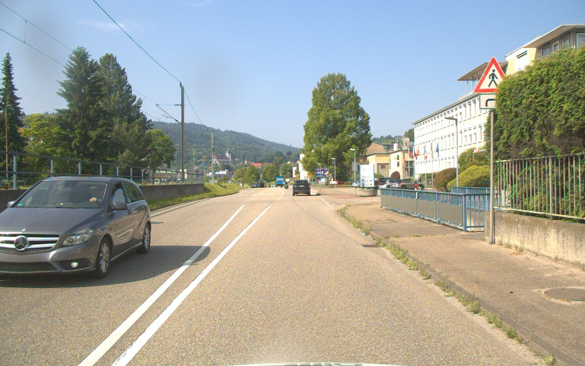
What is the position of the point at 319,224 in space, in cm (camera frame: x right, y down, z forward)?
(83, 159, 1851)

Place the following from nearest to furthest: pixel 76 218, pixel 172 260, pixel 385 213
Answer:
pixel 76 218
pixel 172 260
pixel 385 213

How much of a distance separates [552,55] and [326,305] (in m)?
5.55

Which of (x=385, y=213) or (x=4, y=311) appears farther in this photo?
(x=385, y=213)

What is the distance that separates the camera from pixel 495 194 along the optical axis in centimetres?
1330

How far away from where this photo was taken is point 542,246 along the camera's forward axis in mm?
8864

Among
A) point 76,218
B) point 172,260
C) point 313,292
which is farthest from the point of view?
point 172,260

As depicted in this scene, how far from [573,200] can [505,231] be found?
2.29 m

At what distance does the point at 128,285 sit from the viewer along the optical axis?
24.4 ft

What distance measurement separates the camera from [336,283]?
7738 millimetres

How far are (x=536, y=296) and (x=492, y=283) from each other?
901 mm

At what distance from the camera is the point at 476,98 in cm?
1070

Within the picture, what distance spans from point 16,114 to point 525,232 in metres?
48.9

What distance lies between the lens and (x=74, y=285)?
736 centimetres

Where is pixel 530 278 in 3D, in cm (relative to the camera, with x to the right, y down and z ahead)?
(349, 141, 736)

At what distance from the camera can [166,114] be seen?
155 feet

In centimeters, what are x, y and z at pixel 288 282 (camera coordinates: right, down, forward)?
(-14, 154, 774)

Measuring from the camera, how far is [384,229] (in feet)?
49.1

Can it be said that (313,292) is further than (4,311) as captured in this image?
Yes

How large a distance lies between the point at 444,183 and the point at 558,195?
72.2 ft

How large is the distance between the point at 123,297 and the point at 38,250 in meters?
2.10

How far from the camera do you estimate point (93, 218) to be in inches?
325

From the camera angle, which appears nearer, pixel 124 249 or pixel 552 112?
pixel 552 112
